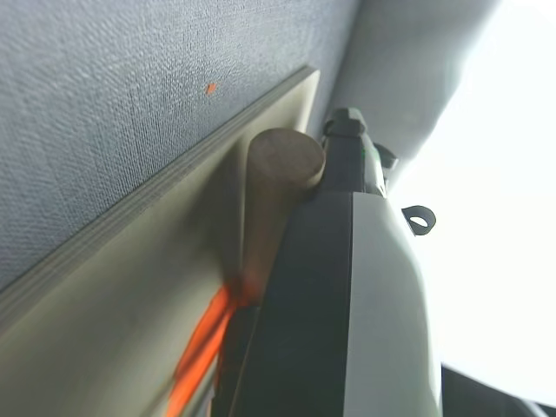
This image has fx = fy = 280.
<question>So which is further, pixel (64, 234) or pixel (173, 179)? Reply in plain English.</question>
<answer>I think pixel (173, 179).</answer>
